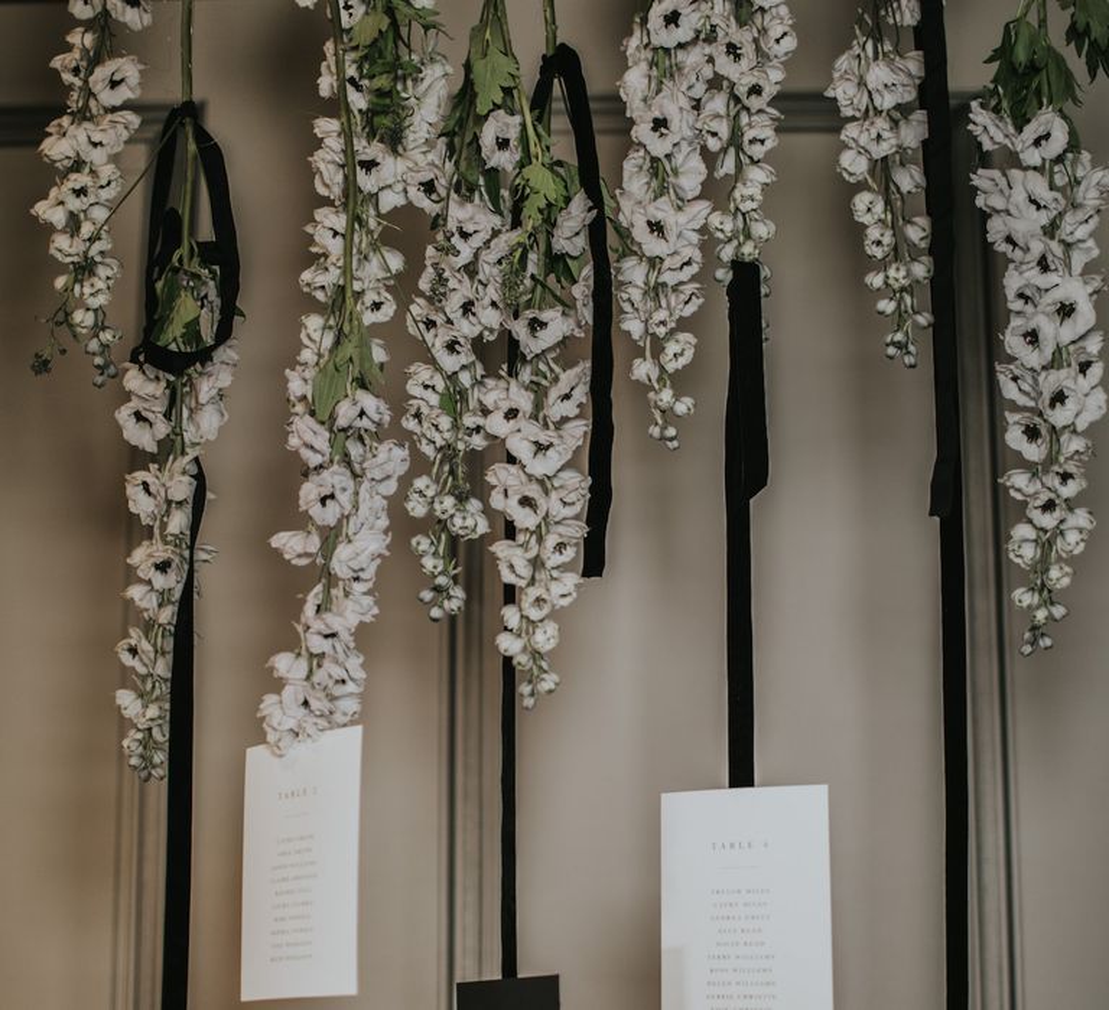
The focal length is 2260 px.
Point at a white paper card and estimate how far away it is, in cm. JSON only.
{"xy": [302, 870], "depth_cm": 127.0}
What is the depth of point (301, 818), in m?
1.274
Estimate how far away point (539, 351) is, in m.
1.298
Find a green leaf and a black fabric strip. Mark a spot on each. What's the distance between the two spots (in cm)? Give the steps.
Green leaf: at (176, 315), depth ≈ 132.3 cm
Black fabric strip: at (510, 778), depth ≈ 132.0 cm
Gap in the image plane ≈ 33.4 cm
Depth gap = 132.3 - 132.0 = 0.3 cm
Straight-line distance = sqrt(gap in the image plane^2 + depth gap^2) = sqrt(33.4^2 + 0.3^2) = 33.4 cm
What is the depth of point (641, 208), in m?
1.295
